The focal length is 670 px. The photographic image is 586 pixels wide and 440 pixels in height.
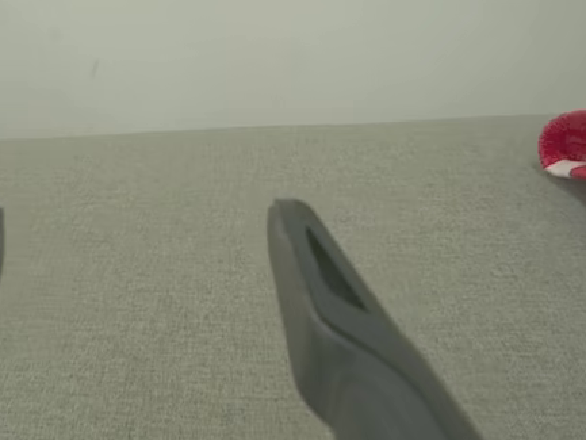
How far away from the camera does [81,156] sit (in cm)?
41.6

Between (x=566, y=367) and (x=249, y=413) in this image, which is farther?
(x=566, y=367)

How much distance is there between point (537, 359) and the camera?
0.268 metres

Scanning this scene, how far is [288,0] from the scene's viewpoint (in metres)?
0.576

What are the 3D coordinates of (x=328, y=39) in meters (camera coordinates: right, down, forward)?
(0.030, -0.159, 0.596)

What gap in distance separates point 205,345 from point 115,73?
0.402 m

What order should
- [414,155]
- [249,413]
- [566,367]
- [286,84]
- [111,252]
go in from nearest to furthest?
[249,413] < [566,367] < [111,252] < [414,155] < [286,84]

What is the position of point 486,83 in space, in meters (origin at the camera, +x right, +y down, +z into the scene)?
(0.167, -0.121, 0.624)

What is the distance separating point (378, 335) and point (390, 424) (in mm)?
14

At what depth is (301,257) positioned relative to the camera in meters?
0.101

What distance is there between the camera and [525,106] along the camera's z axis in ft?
2.089

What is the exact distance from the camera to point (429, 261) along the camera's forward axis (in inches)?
12.44

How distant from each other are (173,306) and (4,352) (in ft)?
0.239

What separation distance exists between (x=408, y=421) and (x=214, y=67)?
553mm

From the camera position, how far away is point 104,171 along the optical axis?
15.57 inches

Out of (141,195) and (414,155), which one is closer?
(141,195)

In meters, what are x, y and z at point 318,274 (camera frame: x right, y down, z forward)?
(0.004, 0.008, 0.099)

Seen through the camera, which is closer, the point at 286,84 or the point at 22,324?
the point at 22,324

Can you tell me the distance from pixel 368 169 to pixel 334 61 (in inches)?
9.37

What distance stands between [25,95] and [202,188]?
1.043ft

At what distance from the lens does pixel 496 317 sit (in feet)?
0.937

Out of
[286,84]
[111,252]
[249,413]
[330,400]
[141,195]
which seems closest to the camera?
[330,400]

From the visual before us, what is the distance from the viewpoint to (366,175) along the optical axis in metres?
0.388
